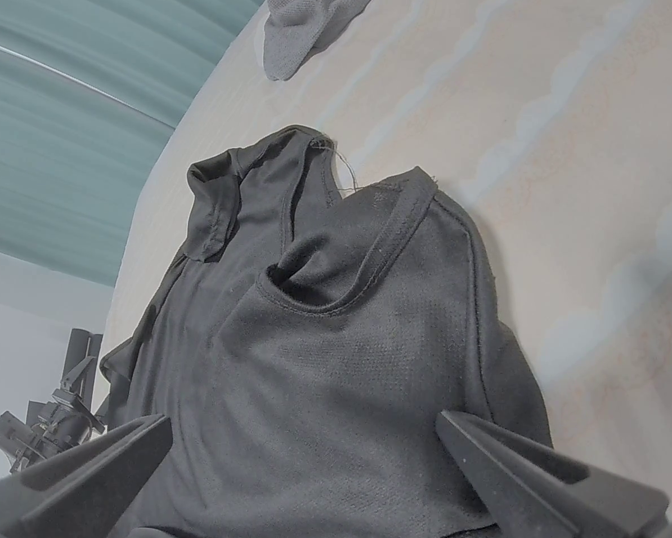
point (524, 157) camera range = 11 centimeters
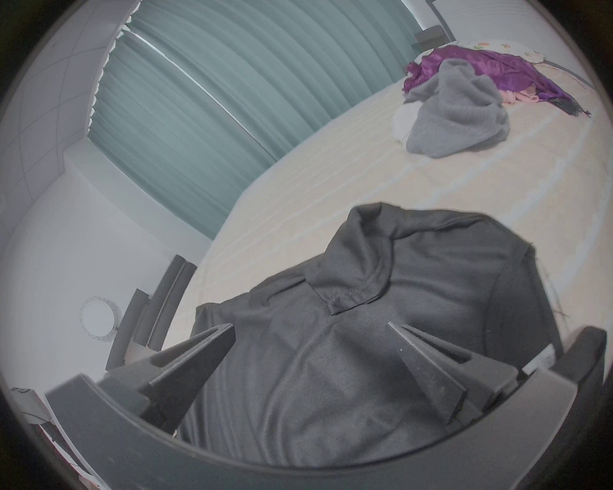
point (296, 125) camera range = 117 centimeters
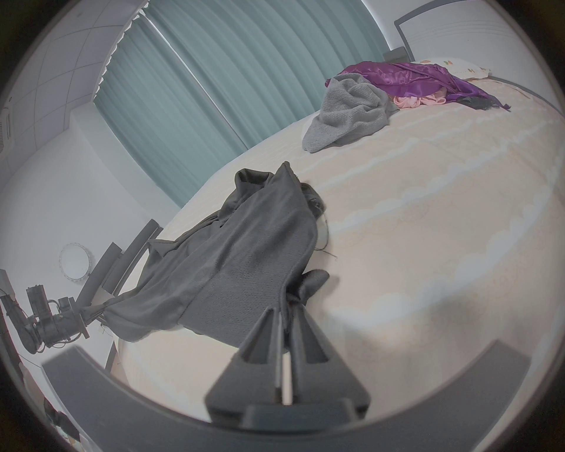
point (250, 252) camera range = 13 centimeters
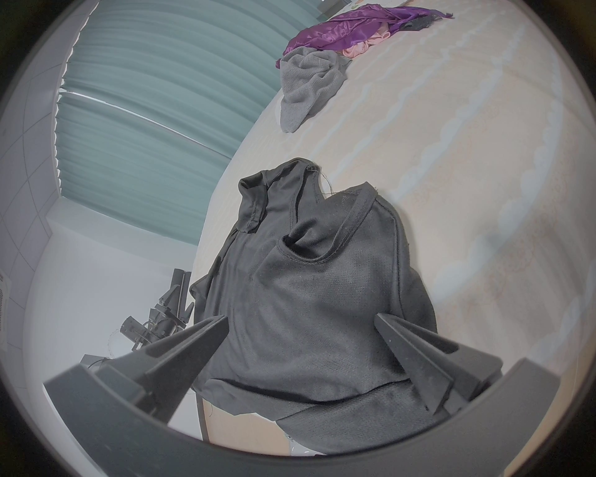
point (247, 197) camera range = 28 centimeters
